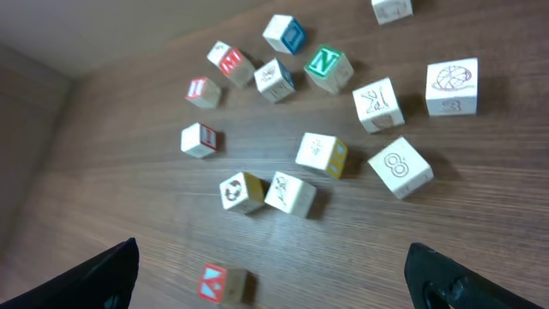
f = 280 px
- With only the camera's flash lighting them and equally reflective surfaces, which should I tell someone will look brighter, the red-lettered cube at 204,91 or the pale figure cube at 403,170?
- the pale figure cube
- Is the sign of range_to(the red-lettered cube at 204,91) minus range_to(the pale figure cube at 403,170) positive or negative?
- positive
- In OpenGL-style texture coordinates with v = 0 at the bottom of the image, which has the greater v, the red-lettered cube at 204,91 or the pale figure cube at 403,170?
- the red-lettered cube
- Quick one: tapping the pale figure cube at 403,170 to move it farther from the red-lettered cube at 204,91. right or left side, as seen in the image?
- left
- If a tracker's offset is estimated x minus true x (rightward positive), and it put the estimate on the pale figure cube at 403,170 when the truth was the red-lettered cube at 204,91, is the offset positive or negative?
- positive
